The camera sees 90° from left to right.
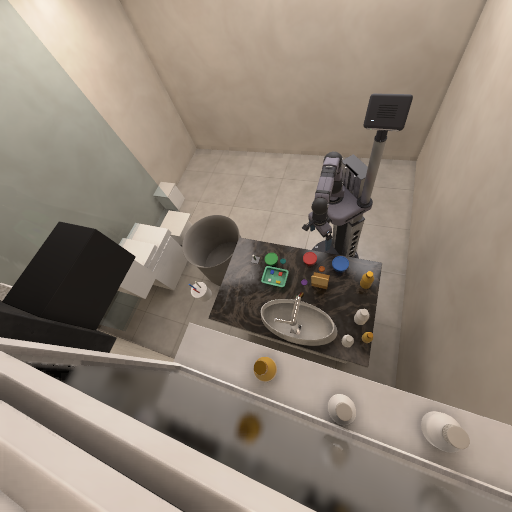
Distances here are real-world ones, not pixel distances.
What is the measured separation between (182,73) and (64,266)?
9.998 feet

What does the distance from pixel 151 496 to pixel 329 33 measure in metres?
2.806

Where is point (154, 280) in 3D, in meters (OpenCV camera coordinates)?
(-0.978, 0.236, 2.434)

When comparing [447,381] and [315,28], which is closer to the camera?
[447,381]

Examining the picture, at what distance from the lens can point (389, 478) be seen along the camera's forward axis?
0.348 metres

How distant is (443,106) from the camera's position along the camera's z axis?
85.77 inches

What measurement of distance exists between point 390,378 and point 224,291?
1489mm

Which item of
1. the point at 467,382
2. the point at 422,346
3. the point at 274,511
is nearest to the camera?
the point at 274,511

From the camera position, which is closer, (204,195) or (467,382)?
(467,382)

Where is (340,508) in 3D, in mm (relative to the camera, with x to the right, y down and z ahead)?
(70, 210, 210)

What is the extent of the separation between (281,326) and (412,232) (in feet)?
5.499

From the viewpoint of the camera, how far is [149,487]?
150mm

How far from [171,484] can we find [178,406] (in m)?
0.216

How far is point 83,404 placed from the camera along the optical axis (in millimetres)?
199

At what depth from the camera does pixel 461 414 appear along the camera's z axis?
2.002 ft

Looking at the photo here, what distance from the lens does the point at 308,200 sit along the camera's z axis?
115.04 inches

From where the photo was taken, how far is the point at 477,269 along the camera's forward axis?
1115 millimetres

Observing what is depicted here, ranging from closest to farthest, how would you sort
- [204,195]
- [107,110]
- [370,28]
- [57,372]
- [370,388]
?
[57,372] → [370,388] → [370,28] → [107,110] → [204,195]

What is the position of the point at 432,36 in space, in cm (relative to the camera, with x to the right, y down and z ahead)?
(131.6, -163.6, 188.2)

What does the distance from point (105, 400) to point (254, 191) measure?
10.002ft

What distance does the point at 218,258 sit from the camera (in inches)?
111.38

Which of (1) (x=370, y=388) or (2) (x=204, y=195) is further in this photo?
(2) (x=204, y=195)

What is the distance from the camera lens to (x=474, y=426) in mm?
596
